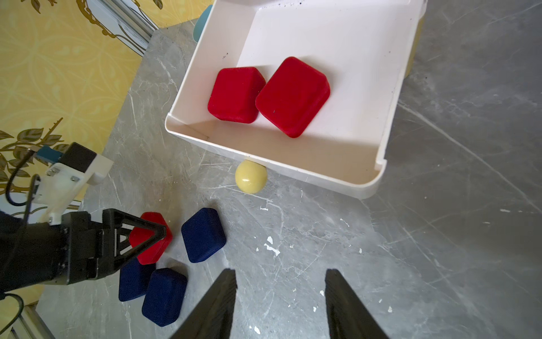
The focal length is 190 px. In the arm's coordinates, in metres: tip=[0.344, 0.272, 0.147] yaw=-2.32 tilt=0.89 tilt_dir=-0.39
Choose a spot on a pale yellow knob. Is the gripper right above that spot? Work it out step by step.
Pale yellow knob: pixel (251, 173)
Spot straight below the gripper: (327, 261)
Offset right in the image ~ -0.039 m
Offset up in the image ~ 0.069 m
Image right, in the arm's axes = (cos(yaw), sin(yaw)) = (cos(-2.32), sin(-2.32)) = (-0.681, -0.732)
Image up, in the arm's axes = (-sin(yaw), cos(yaw)) = (0.732, -0.681)
Move = offset right * image right + offset up * image up = -0.039 * (-0.681, -0.732) + 0.069 * (0.732, -0.681) = (0.077, -0.018) m
Goal = tip + move = (0.344, 0.272) + (0.077, -0.018) = (0.421, 0.254) m
Length of the move = sqrt(0.077**2 + (-0.018)**2) = 0.079 m
Lined up (within 0.02 m)? 0.079 >= 0.02, so no
